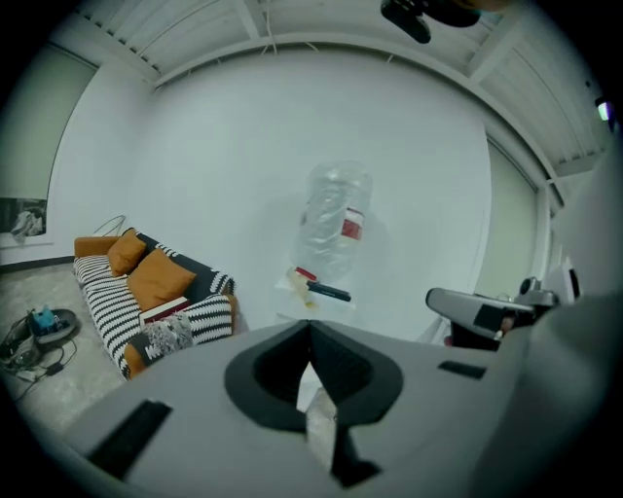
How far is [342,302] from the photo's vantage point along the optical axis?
19.16 inches

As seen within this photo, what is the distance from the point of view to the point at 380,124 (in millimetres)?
709

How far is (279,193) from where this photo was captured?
0.795 m

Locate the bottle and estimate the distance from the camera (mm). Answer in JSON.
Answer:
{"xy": [336, 219], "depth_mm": 497}

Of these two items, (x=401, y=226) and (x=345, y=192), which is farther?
(x=401, y=226)

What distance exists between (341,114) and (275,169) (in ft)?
1.827

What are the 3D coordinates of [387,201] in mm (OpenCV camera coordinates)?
(419, -259, 744)

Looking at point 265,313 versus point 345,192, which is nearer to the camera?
point 345,192

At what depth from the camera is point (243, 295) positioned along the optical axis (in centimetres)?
84.8

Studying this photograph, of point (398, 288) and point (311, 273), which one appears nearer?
point (311, 273)

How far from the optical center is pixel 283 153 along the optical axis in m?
0.780

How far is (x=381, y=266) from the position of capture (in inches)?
30.42

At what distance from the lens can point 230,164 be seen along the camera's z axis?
0.814 metres

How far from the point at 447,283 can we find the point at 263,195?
1.301 m

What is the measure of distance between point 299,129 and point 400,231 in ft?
2.829

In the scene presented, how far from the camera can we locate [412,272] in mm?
763

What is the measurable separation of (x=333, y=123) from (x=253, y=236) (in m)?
0.855

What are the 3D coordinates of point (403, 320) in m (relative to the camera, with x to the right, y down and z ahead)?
(0.572, 0.455, 0.783)
